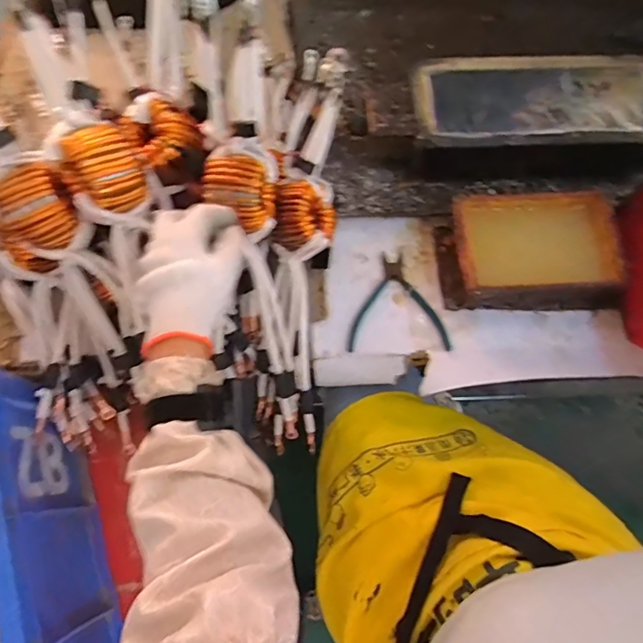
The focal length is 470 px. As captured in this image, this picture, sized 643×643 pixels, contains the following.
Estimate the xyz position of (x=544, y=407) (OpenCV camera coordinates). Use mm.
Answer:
(700, 270, 1442)

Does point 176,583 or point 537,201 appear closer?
point 176,583

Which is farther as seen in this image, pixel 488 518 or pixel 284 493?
pixel 284 493

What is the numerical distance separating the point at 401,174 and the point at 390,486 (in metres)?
0.43

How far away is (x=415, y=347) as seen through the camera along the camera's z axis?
1.951 feet

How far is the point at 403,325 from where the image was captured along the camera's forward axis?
0.61m

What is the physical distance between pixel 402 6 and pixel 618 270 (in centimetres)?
57.8

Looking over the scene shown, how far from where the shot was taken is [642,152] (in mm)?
633

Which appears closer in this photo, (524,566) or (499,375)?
(524,566)

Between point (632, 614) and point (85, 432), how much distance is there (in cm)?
55.8

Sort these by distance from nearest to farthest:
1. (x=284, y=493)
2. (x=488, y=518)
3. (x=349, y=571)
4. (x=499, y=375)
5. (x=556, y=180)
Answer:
(x=488, y=518) → (x=349, y=571) → (x=499, y=375) → (x=556, y=180) → (x=284, y=493)

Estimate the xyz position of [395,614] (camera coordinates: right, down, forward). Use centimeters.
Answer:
(7.6, 30.2, 47.4)

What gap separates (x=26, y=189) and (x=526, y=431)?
1.44 meters

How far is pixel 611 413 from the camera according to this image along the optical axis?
1443 mm

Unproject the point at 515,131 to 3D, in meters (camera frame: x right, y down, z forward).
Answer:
(0.250, -0.244, 0.604)

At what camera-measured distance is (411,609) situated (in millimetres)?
439

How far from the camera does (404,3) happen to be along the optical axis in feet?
2.66

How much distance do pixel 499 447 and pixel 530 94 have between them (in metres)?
0.47

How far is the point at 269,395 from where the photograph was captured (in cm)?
60.2

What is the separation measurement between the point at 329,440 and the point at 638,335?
1.365 ft

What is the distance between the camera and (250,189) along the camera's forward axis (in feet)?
1.59

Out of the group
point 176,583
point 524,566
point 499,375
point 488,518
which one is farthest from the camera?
point 499,375

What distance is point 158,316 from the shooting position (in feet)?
1.31
